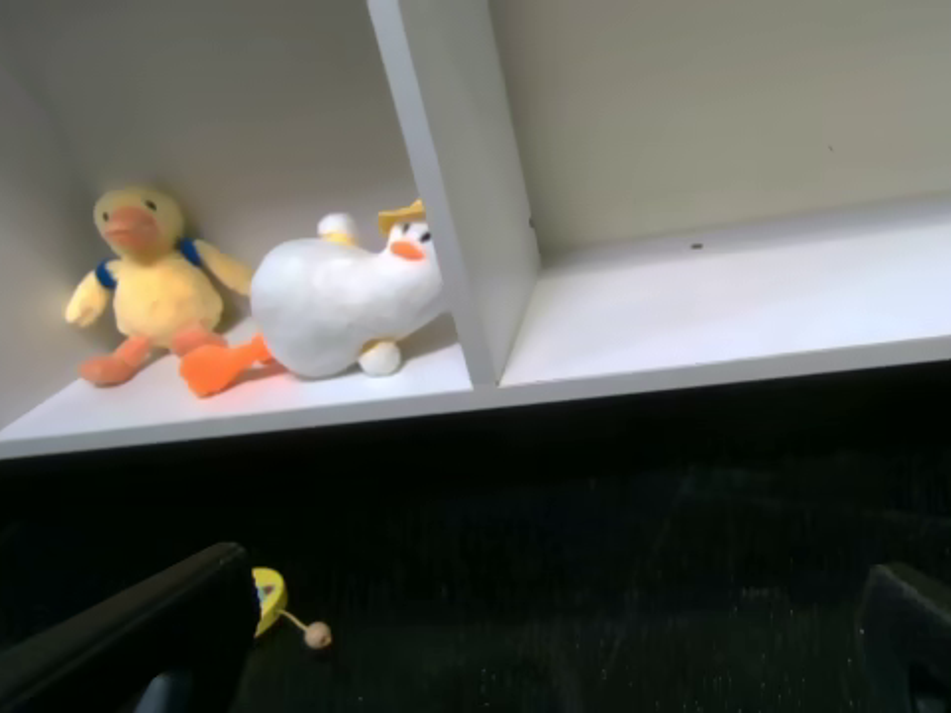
<question>If a detector's box for the white goose plush @ column 341, row 298 landed squarely on the yellow duck plush @ column 143, row 282, is the box displaced to the right or left of where it belongs?</question>
<answer>left</answer>
<question>Suppose the white goose plush @ column 341, row 298 is rotated so it points at the yellow duck plush @ column 143, row 282. Does it then point right or left in the camera's view?</question>
<answer>left</answer>
